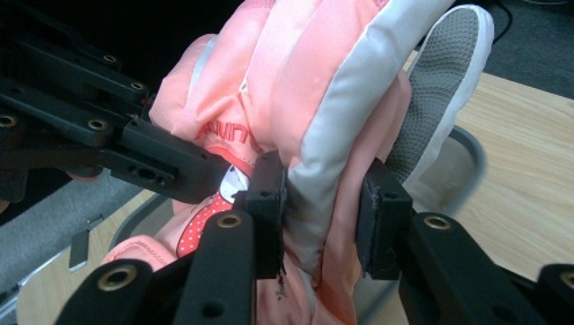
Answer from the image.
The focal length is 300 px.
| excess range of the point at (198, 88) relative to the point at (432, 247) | 46 millimeters. |
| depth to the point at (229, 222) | 71 millimeters. |
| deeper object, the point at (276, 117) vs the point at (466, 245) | The point at (276, 117). |
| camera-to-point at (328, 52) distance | 76 millimeters. |
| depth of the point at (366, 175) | 90 millimeters. |
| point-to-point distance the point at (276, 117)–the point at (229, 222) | 35 millimeters. |
